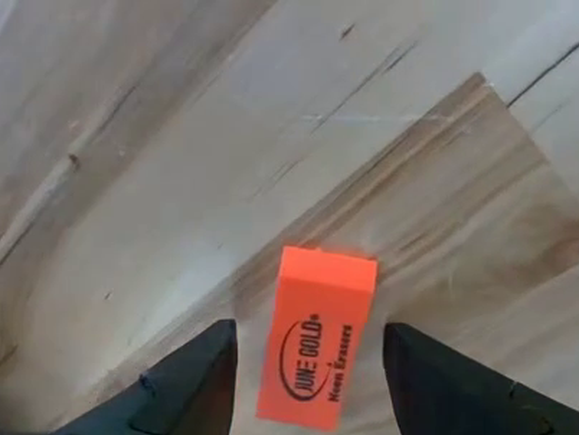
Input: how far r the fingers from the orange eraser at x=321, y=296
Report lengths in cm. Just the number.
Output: 1.4
